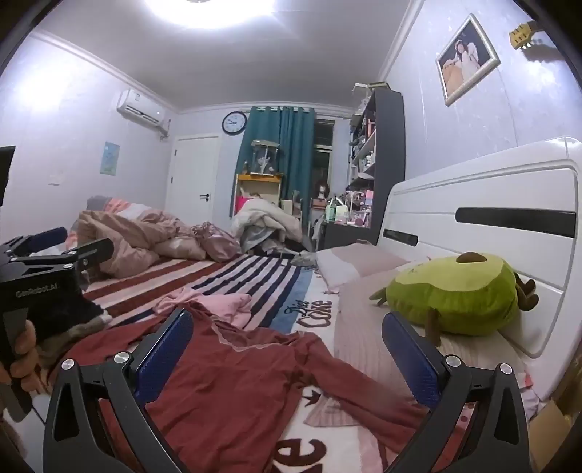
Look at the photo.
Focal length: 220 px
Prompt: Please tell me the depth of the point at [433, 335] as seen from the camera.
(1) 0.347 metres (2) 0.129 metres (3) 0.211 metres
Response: (1)

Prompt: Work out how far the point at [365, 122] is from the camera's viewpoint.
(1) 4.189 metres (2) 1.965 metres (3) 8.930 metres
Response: (2)

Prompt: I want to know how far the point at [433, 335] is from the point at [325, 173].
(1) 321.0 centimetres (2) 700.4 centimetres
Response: (1)

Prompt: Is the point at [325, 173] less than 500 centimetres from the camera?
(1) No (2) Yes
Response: (2)

